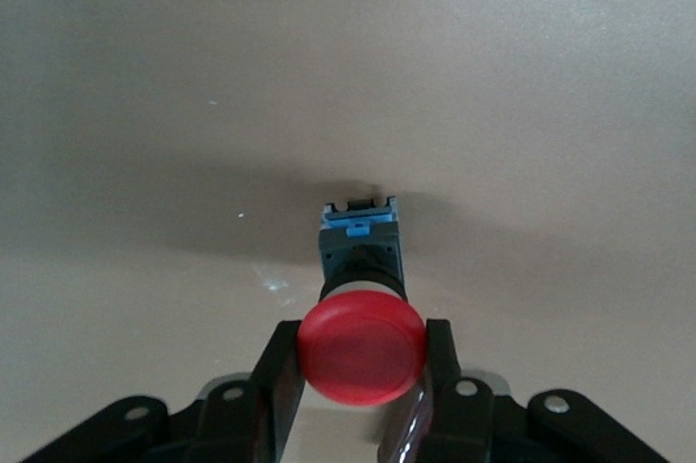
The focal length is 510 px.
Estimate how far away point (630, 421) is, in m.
0.286
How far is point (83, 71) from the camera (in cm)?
19.6
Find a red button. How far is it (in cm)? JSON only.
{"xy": [361, 338], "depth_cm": 14.2}
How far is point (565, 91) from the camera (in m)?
0.213
